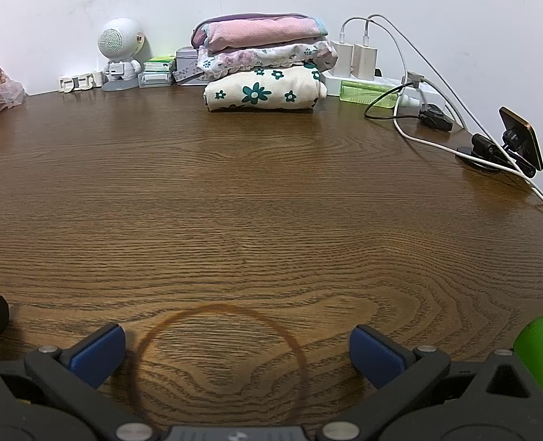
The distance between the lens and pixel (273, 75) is 0.399 m.
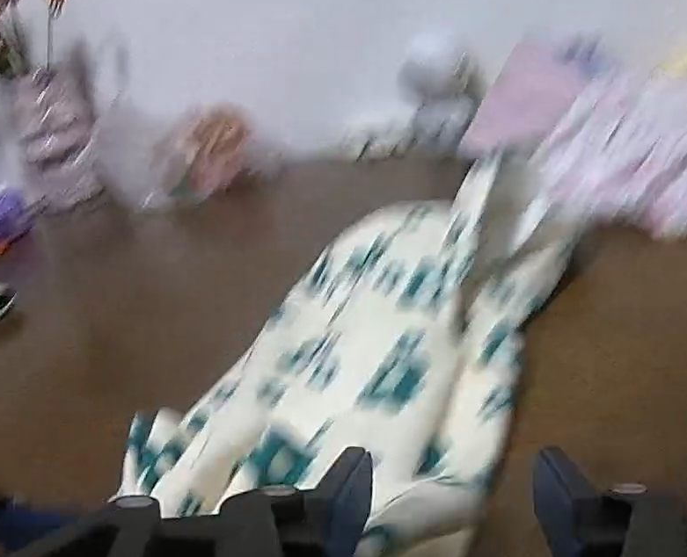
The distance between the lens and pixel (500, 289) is 0.328 m.
